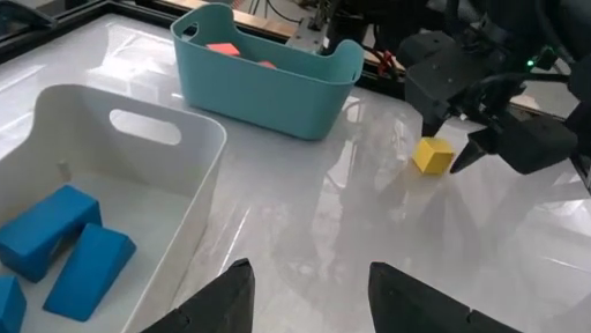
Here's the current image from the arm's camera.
How far must you still advance to be level with the yellow block @ column 433, row 150, in mm? Roughly is fine.
327mm.
lateral/vertical alignment correction for the blue bin @ column 287, row 98
I need it in mm. Roughly is fine.
2mm left and 32mm up.
Distance, please: fingertips to the blue block @ column 25, row 241. I need it in mm. Roughly is fine.
211mm.
Along the approach vector, what's the offset from the TCP to the blue bin @ column 287, row 98, in mm? Roughly is fine.
317mm.
Which direction, left or right, aligns the end effector with the yellow block @ column 433, row 150?
Right.
